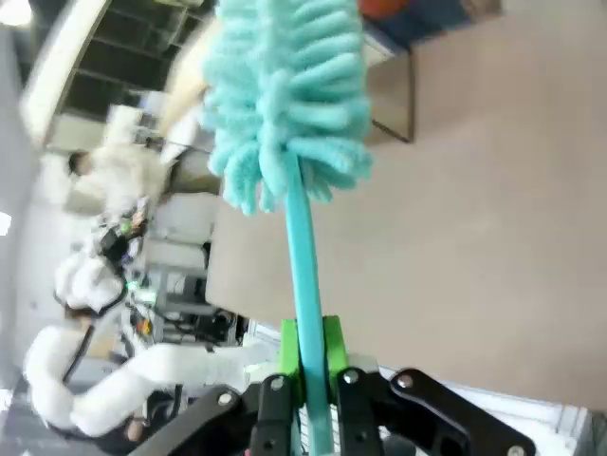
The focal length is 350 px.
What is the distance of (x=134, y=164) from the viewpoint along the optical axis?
8.866 ft

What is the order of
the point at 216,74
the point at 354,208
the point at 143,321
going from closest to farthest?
the point at 216,74, the point at 354,208, the point at 143,321

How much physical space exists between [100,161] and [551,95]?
10.806 feet

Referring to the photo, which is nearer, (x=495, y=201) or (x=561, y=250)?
(x=561, y=250)

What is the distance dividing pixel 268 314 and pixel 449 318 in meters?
0.479

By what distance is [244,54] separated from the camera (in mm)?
129

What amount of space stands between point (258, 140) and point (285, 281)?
689mm

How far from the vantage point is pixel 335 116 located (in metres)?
0.120

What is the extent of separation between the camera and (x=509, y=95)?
0.411m

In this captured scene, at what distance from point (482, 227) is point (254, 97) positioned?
1.367 feet

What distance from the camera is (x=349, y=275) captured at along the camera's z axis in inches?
27.19

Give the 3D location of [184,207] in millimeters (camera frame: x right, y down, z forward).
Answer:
(-985, -273, 2916)

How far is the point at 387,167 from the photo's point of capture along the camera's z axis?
25.36 inches

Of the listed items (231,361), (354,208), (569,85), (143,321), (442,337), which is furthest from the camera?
(143,321)

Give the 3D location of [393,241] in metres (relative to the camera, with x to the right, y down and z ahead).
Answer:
(0.170, 0.005, 0.596)

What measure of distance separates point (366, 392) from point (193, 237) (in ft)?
9.970

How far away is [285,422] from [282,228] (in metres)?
0.780

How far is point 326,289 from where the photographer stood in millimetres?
751

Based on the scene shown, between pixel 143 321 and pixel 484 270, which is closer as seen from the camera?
pixel 484 270

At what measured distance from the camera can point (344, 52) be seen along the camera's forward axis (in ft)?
0.402

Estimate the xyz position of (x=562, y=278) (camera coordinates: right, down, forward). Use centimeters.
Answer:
(31.4, 4.7, 32.1)

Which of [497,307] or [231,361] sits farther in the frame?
[231,361]

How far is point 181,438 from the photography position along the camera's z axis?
0.081 m
